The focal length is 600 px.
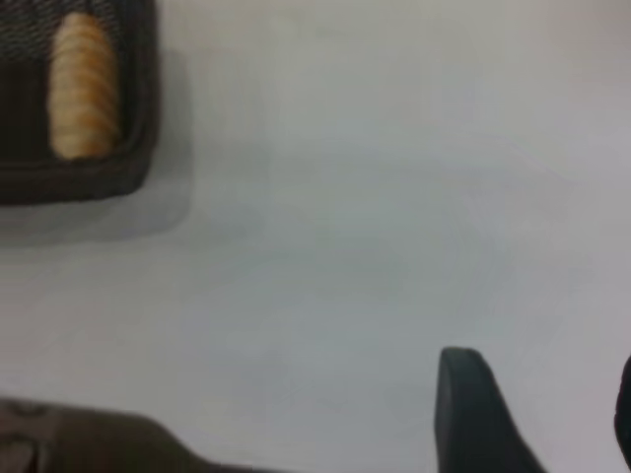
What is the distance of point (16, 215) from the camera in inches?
18.94

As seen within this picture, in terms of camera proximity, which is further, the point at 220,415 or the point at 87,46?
the point at 87,46

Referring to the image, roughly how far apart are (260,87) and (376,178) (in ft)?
0.45

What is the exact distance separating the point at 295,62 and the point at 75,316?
0.29 meters

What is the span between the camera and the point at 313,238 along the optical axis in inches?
18.58

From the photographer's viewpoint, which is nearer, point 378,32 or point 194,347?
point 194,347

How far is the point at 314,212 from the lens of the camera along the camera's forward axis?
48.2cm

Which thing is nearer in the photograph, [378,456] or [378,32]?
[378,456]

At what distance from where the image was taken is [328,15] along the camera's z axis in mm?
575

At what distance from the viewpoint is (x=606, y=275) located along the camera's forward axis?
18.00 inches

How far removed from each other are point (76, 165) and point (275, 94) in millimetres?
204

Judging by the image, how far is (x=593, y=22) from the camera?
57.0 cm

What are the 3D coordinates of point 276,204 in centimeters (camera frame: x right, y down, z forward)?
(-2.8, -3.0, 48.5)

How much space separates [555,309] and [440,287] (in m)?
0.08

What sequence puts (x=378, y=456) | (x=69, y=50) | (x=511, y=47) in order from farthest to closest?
1. (x=511, y=47)
2. (x=69, y=50)
3. (x=378, y=456)

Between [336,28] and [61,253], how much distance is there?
31.9 cm

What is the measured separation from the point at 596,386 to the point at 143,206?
1.192 ft

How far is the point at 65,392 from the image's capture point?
42.0 centimetres

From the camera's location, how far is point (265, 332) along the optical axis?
1.438ft

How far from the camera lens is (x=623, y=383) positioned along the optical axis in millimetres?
422

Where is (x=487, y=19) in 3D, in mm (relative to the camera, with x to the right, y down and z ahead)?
(167, -210, 572)

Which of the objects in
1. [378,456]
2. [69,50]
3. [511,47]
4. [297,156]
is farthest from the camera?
[511,47]

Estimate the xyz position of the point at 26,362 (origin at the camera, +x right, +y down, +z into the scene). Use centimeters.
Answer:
(-20.2, 8.6, 42.9)
